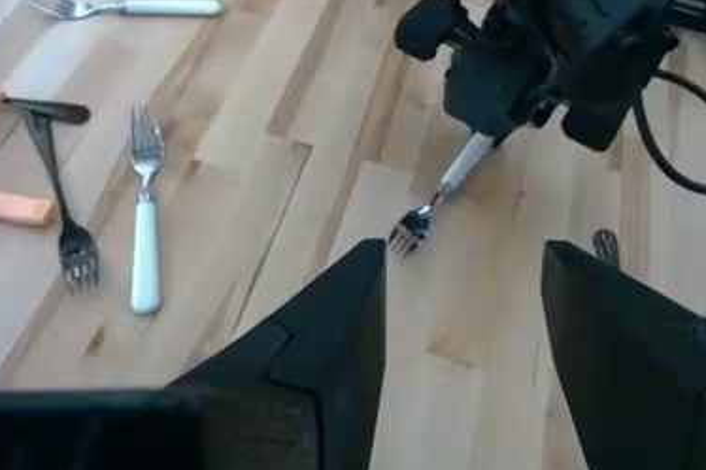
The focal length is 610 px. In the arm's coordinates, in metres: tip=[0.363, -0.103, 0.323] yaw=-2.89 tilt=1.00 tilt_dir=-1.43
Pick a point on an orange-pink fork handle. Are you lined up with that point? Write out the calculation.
Orange-pink fork handle: pixel (14, 208)
Where the gripper would land, going straight down: below the picture
Error right in the picture ≈ -0.247 m
Error up in the picture ≈ 0.180 m
Picture right, in the arm's axes = (cos(yaw), sin(yaw)) = (cos(-2.89), sin(-2.89)) = (-0.969, -0.249)
Picture up, in the arm's axes = (-sin(yaw), cos(yaw)) = (0.249, -0.969)
Move = error right × picture right + error up × picture up = -0.247 × (-0.969, -0.249) + 0.180 × (0.249, -0.969) = (0.284, -0.113) m
Target = tip + move = (0.363, -0.103) + (0.284, -0.113) = (0.647, -0.216) m
Length of the move = √(0.284² + (-0.113)²) = 0.306 m
Lined up (within 0.02 m)? 0.306 ≥ 0.02, so no
